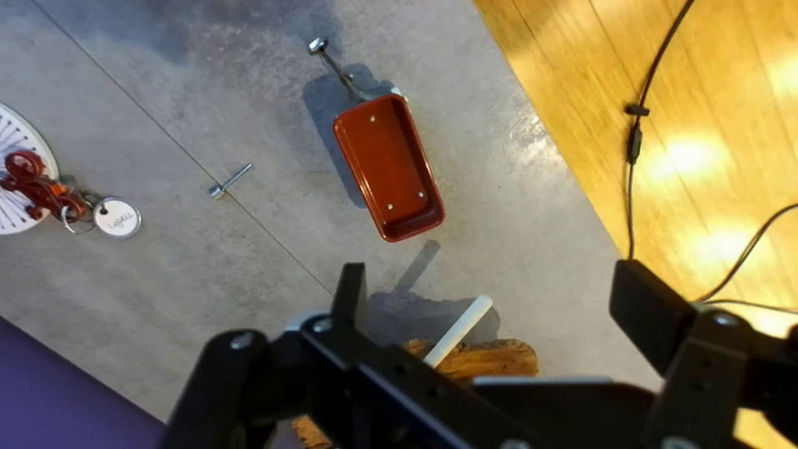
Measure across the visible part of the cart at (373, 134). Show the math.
True size ≈ 5.4 cm
Edges: (339, 146), (413, 120)
Size in pixels = √((413 − 339)² + (146 − 120)²) = 78 px
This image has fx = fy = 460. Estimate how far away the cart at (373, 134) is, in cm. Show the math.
Distance = focal length × true size ÷ size in pixels = 460 × 5.4 ÷ 78 = 31.8 cm
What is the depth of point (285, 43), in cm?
30.6
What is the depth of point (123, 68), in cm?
30.6
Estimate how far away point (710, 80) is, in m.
1.060
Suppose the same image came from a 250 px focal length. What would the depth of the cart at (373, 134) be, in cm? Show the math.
Distance = focal length × true size ÷ size in pixels = 250 × 5.4 ÷ 78 = 17.3 cm
